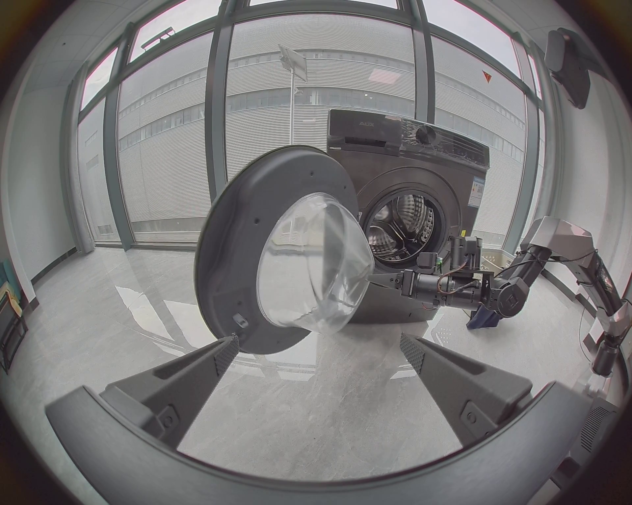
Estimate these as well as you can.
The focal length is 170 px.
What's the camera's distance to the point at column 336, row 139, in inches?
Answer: 16.6 inches
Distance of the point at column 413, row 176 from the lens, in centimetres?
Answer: 45.1 centimetres
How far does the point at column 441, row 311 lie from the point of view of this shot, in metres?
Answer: 0.796 metres
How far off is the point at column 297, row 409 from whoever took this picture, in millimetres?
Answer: 419 millimetres
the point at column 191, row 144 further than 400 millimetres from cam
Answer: yes
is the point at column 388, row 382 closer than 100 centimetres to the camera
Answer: yes
